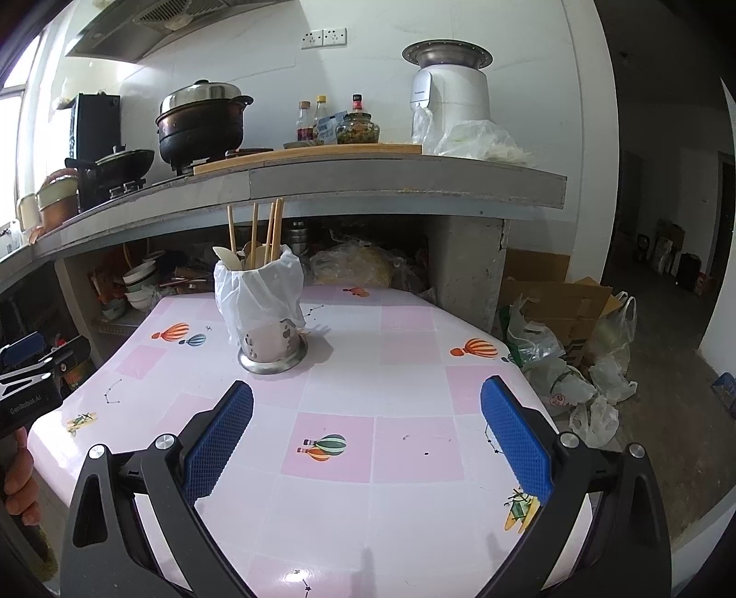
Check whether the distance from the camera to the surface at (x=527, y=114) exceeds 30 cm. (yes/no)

yes

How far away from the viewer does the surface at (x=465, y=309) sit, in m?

0.614

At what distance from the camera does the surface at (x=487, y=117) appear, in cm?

63.4

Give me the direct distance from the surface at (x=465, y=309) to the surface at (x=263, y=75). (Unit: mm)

1095

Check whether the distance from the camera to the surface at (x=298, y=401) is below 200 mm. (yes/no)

no

